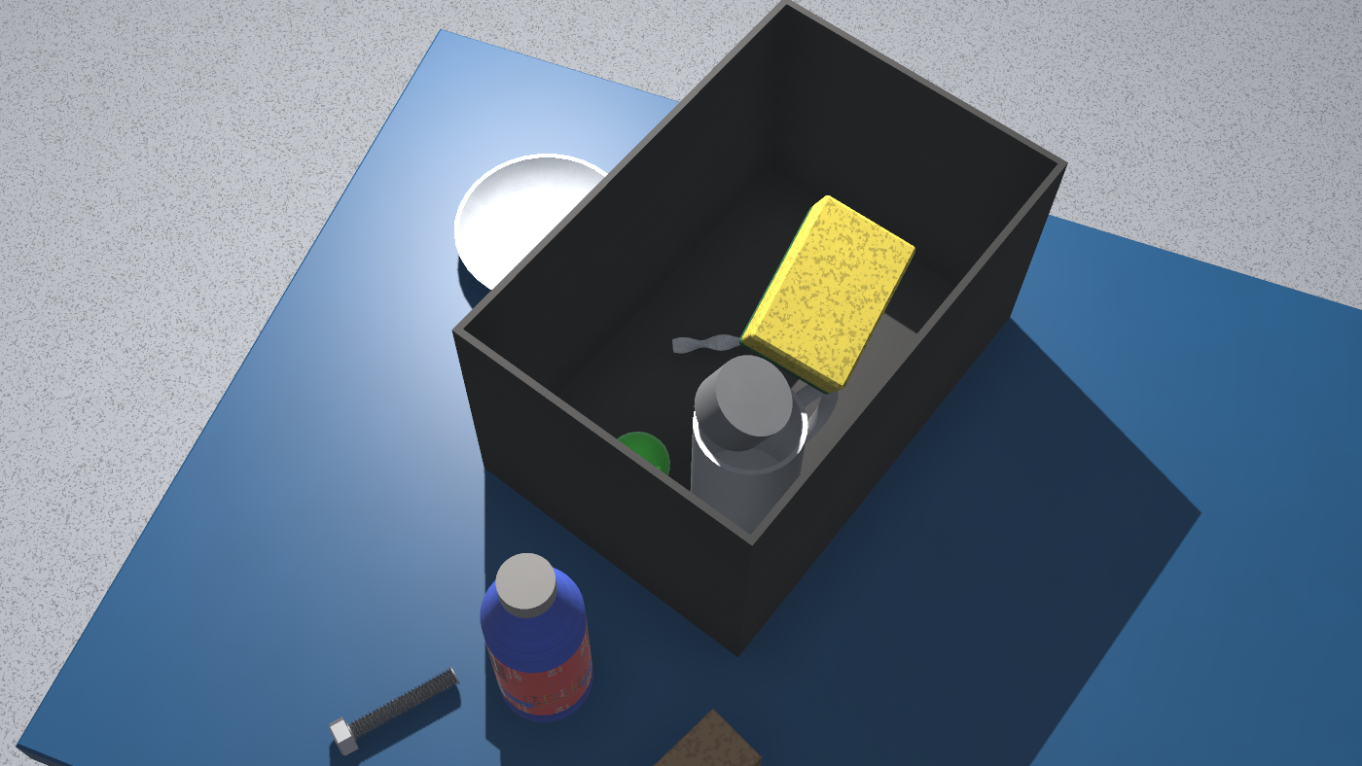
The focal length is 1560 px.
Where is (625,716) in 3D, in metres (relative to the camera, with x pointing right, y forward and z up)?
(-0.032, 0.902, -0.194)

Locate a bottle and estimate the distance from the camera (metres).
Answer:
(537,639), 0.797 metres

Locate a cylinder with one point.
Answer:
(743, 403)

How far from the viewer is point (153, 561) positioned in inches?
37.23

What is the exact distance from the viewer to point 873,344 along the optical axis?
3.347 ft

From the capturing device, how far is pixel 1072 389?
3.310 ft

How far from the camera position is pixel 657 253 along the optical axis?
3.282 feet

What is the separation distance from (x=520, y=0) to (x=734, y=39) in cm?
31.9

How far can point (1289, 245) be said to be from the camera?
2087mm

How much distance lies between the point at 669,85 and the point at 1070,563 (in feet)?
4.559

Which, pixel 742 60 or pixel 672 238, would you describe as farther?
pixel 672 238

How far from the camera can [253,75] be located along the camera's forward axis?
7.251ft

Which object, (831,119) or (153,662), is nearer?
(153,662)

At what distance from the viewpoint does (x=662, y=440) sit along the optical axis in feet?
3.231

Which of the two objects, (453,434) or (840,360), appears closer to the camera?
(840,360)

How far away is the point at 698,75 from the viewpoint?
2.218 meters

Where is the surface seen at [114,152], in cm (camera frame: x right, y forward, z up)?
(-78.0, 214.3, 31.8)

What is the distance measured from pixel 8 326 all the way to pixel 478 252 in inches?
47.74

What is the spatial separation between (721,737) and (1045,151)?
0.378 m
